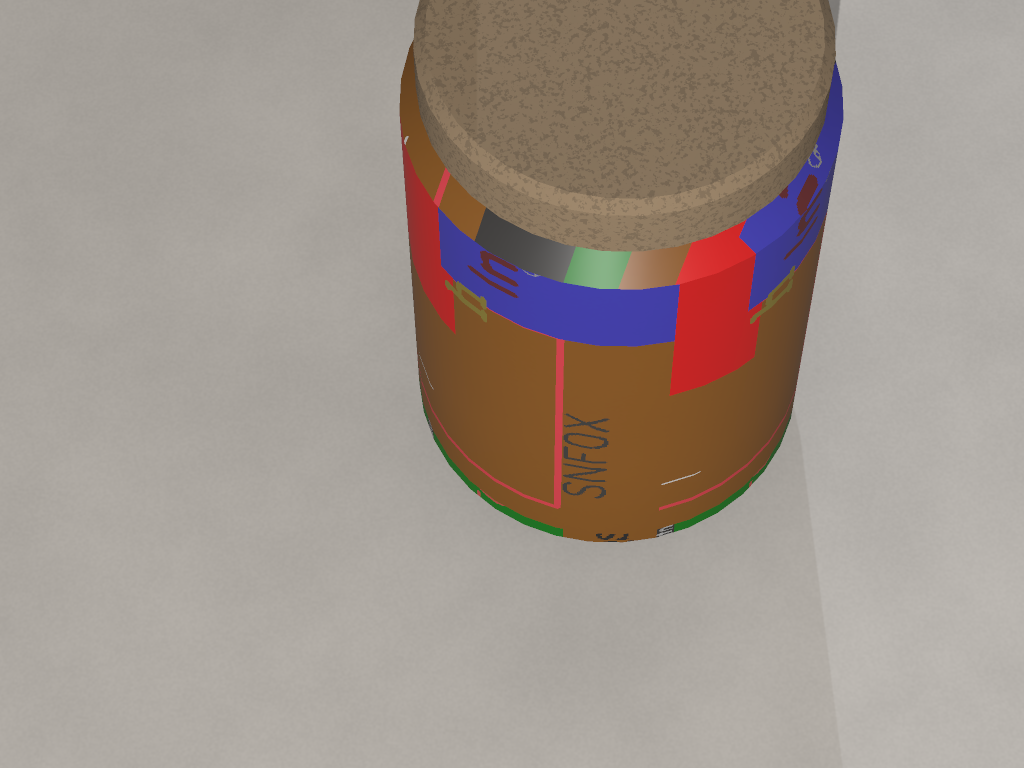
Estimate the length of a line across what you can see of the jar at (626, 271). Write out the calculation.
Physical span ~ 7.3 cm
Edge pixels: (411, 271), (816, 271)
Apparent span = 816 - 411 = 405 px
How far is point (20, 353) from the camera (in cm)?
57.1
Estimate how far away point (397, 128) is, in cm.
59.7
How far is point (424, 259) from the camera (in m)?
0.491
